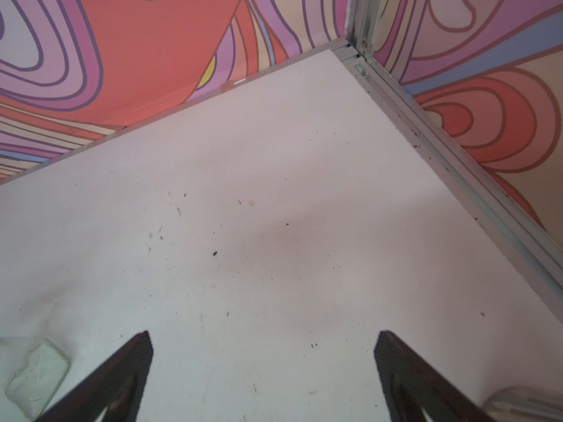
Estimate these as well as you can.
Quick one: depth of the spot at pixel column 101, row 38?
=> 0.287m
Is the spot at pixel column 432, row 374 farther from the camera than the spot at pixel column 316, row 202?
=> no
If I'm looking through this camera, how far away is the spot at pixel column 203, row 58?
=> 0.351m
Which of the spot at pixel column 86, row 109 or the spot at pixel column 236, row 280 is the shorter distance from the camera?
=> the spot at pixel column 236, row 280
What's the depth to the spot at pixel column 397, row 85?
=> 0.362m
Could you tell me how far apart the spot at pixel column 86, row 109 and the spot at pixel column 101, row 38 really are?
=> 0.104m
